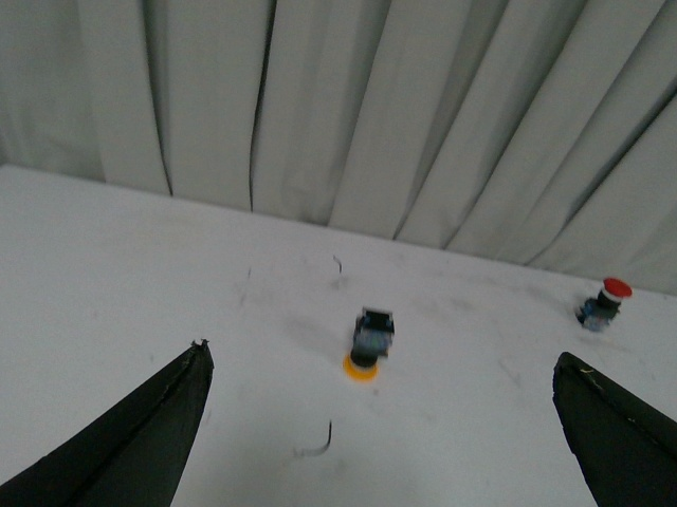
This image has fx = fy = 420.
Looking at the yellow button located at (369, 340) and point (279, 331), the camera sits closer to the yellow button located at (369, 340).
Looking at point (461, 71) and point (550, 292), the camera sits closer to point (461, 71).
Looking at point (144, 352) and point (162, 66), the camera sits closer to point (144, 352).
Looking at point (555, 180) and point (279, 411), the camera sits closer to point (279, 411).
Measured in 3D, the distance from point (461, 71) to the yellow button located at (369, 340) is 33 centimetres.
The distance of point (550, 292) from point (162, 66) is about 64 centimetres.
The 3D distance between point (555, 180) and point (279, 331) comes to 42 centimetres.
